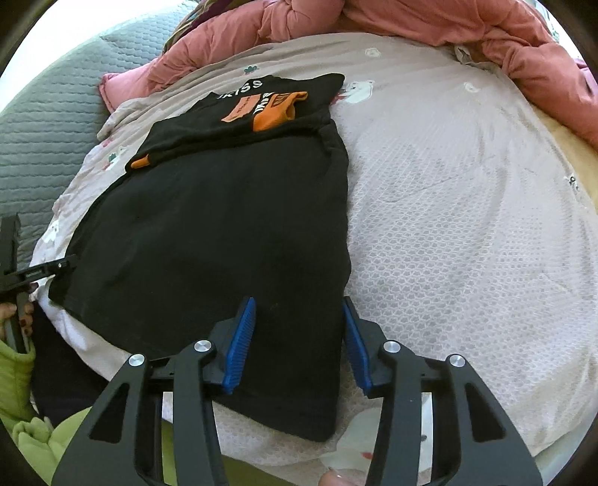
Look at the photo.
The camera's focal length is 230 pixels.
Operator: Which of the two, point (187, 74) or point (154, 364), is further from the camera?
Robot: Point (187, 74)
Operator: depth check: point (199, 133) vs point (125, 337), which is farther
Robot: Point (199, 133)
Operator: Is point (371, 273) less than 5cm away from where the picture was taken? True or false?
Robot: False
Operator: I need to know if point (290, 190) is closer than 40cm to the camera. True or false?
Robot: True
